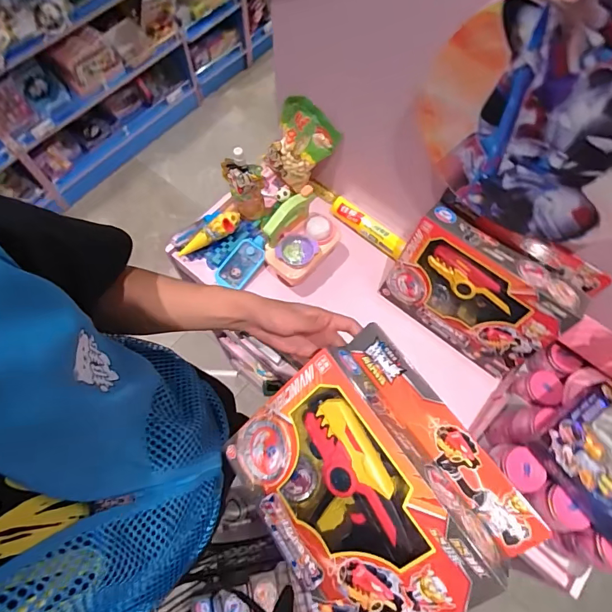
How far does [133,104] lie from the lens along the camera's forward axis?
1996 millimetres

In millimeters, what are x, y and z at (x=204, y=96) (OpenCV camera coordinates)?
(-564, -1167, 2245)

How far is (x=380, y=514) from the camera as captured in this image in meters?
0.42

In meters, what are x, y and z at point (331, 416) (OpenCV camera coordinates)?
(0.029, 0.125, 0.455)

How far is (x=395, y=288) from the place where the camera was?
2.488 feet

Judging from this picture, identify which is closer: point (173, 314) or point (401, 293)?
point (173, 314)

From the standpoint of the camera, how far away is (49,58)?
62.33 inches

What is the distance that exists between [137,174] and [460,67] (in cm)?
190.7

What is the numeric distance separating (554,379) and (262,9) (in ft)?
7.93

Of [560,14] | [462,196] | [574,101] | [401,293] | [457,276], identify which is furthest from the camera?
[401,293]

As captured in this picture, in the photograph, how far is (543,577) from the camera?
64.0cm

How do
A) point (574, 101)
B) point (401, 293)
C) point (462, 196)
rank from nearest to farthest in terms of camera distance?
point (574, 101), point (462, 196), point (401, 293)

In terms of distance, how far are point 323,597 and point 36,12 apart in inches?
76.40

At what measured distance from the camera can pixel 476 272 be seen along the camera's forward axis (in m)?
0.64

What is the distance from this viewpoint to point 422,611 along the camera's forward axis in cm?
38.0

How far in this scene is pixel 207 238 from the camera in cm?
78.7

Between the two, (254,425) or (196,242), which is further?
(196,242)

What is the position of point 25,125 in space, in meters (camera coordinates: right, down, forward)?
(-1.073, -0.690, 1.545)

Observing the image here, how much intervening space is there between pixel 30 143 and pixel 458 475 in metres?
1.89

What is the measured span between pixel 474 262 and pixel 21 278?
575mm

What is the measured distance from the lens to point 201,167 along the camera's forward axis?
206.1 cm

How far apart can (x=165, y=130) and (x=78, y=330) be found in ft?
7.07

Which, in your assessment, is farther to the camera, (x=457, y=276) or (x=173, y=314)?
(x=457, y=276)
